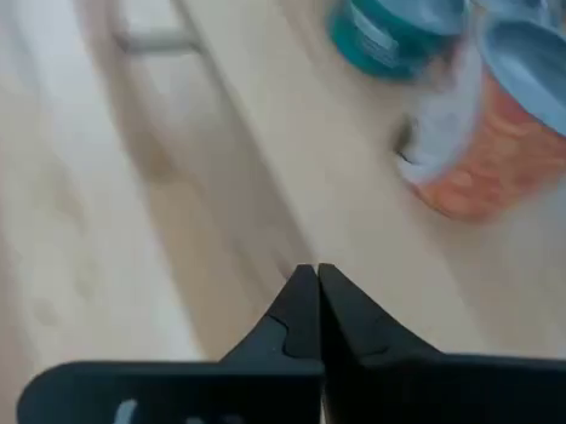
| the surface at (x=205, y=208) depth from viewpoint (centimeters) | 30.3 |
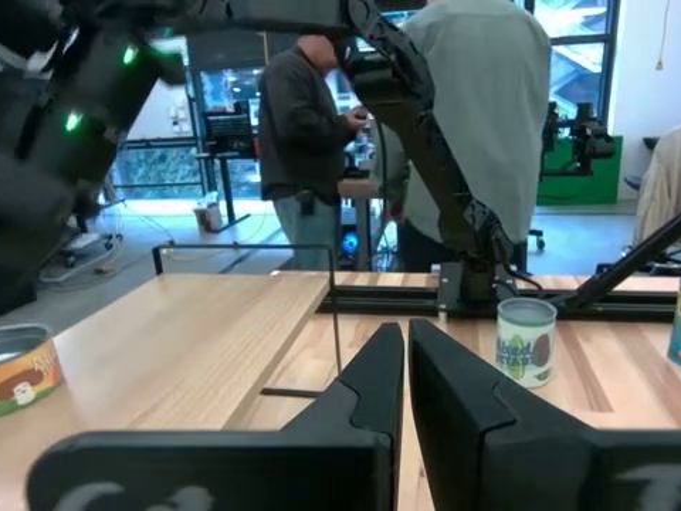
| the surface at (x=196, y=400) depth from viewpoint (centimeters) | 28.4 |
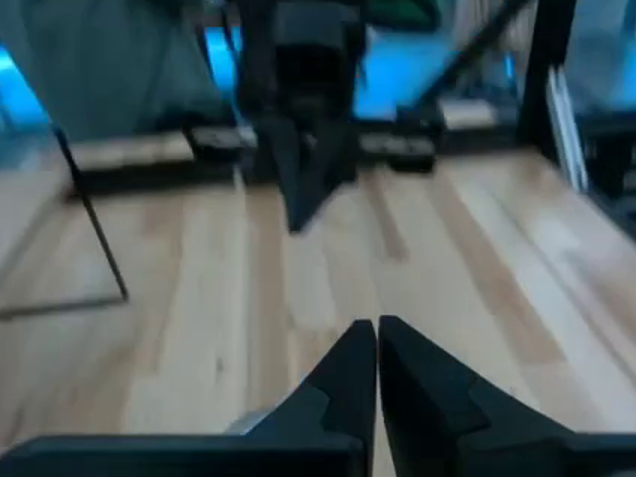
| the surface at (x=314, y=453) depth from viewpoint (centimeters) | 3.5 |
